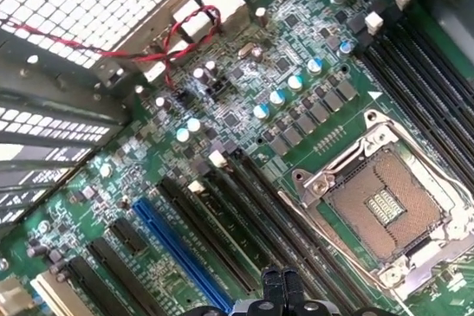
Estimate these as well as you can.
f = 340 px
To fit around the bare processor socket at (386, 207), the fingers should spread 47 mm.
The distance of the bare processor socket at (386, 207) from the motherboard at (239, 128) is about 102 mm.
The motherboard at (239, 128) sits 213 mm from the camera.
